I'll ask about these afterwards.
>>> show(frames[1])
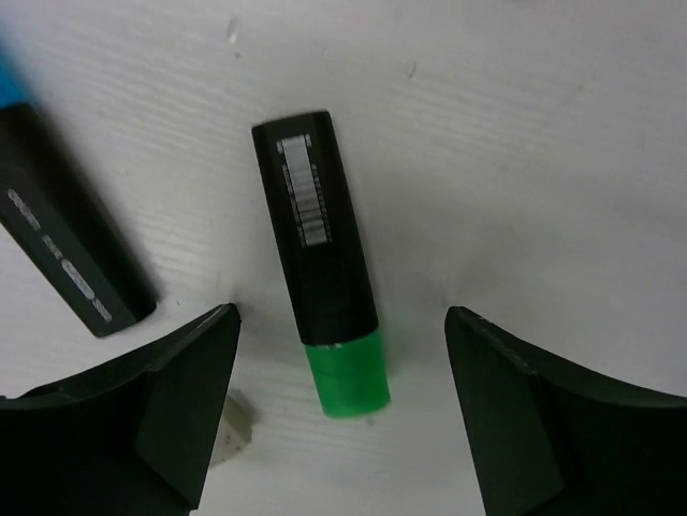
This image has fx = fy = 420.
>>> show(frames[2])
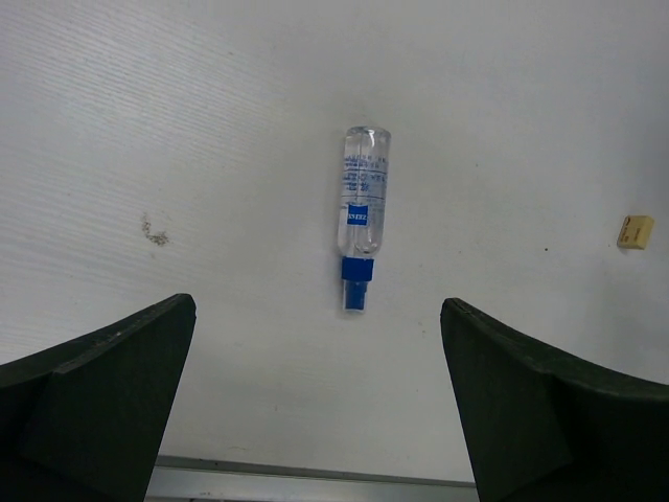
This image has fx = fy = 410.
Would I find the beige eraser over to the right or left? right
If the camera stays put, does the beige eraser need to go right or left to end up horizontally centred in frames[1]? right
